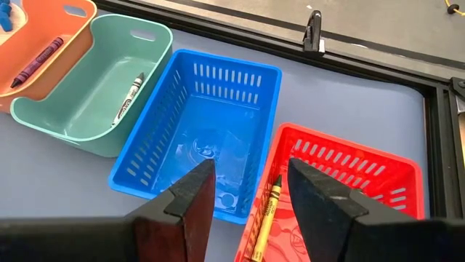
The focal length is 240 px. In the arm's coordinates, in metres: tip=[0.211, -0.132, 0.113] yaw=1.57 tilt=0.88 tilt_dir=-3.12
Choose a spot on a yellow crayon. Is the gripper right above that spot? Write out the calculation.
Yellow crayon: at (267, 217)
Going straight down, the gripper lands at: (249, 204)
Error right in the picture ≈ 0.017 m
Error up in the picture ≈ -0.001 m
Picture right, in the arm's axes = (cos(yaw), sin(yaw)) = (cos(1.57), sin(1.57)) = (0.001, 1.000)
Picture up, in the arm's axes = (-sin(yaw), cos(yaw)) = (-1.000, 0.001)
Move = error right × picture right + error up × picture up = 0.017 × (0.001, 1.000) + (-0.001) × (-1.000, 0.001) = (0.001, 0.017) m
Goal = tip + move = (0.211, -0.132) + (0.001, 0.017) = (0.212, -0.115) m
Distance to move = √(0.001² + 0.017²) = 0.017 m
Lined up (within 0.02 m)? 0.017 < 0.02, so yes
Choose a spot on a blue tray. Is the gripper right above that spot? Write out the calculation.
Blue tray: at (207, 124)
Going straight down, the gripper lands at: (249, 204)
Error right in the picture ≈ -0.042 m
Error up in the picture ≈ 0.099 m
Picture right, in the arm's axes = (cos(yaw), sin(yaw)) = (cos(1.57), sin(1.57)) = (0.001, 1.000)
Picture up, in the arm's axes = (-sin(yaw), cos(yaw)) = (-1.000, 0.001)
Move = error right × picture right + error up × picture up = -0.042 × (0.001, 1.000) + 0.099 × (-1.000, 0.001) = (-0.099, -0.042) m
Goal = tip + move = (0.211, -0.132) + (-0.099, -0.042) = (0.112, -0.174) m
Distance to move = √((-0.099)² + (-0.042)²) = 0.108 m
Lined up (within 0.02 m)? 0.108 ≥ 0.02, so no
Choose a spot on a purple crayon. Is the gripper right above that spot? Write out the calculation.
Purple crayon: at (36, 62)
Going straight down, the gripper lands at: (249, 204)
Error right in the picture ≈ -0.258 m
Error up in the picture ≈ 0.180 m
Picture right, in the arm's axes = (cos(yaw), sin(yaw)) = (cos(1.57), sin(1.57)) = (0.001, 1.000)
Picture up, in the arm's axes = (-sin(yaw), cos(yaw)) = (-1.000, 0.001)
Move = error right × picture right + error up × picture up = -0.258 × (0.001, 1.000) + 0.180 × (-1.000, 0.001) = (-0.180, -0.258) m
Goal = tip + move = (0.211, -0.132) + (-0.180, -0.258) = (0.031, -0.390) m
Distance to move = √((-0.180)² + (-0.258)²) = 0.315 m
Lined up (within 0.02 m)? 0.315 ≥ 0.02, so no
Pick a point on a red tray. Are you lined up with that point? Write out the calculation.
Red tray: at (349, 175)
Going straight down, the gripper lands at: (249, 204)
Error right in the picture ≈ 0.093 m
Error up in the picture ≈ 0.034 m
Picture right, in the arm's axes = (cos(yaw), sin(yaw)) = (cos(1.57), sin(1.57)) = (0.001, 1.000)
Picture up, in the arm's axes = (-sin(yaw), cos(yaw)) = (-1.000, 0.001)
Move = error right × picture right + error up × picture up = 0.093 × (0.001, 1.000) + 0.034 × (-1.000, 0.001) = (-0.034, 0.093) m
Goal = tip + move = (0.211, -0.132) + (-0.034, 0.093) = (0.177, -0.039) m
Distance to move = √((-0.034)² + 0.093²) = 0.099 m
Lined up (within 0.02 m)? 0.099 ≥ 0.02, so no
